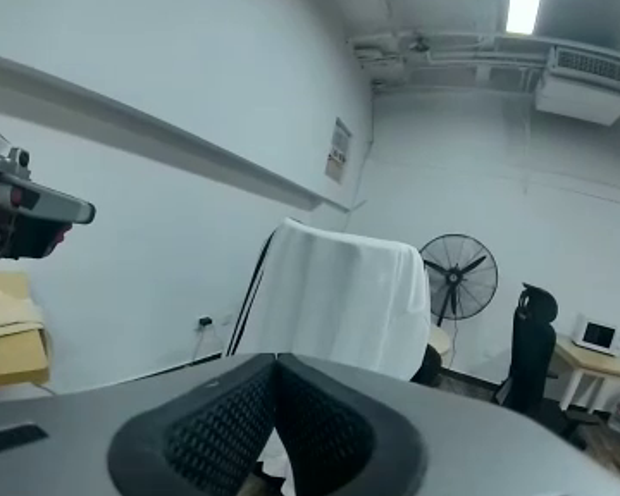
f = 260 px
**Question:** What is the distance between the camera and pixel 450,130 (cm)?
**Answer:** 259.5 cm

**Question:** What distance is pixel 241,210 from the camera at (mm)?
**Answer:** 1731 mm

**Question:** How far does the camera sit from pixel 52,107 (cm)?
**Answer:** 64.4 cm

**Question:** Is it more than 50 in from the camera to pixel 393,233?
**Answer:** yep

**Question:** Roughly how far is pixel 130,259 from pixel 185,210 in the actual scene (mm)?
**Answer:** 400 mm

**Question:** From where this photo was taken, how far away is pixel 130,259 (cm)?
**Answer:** 111.9 cm

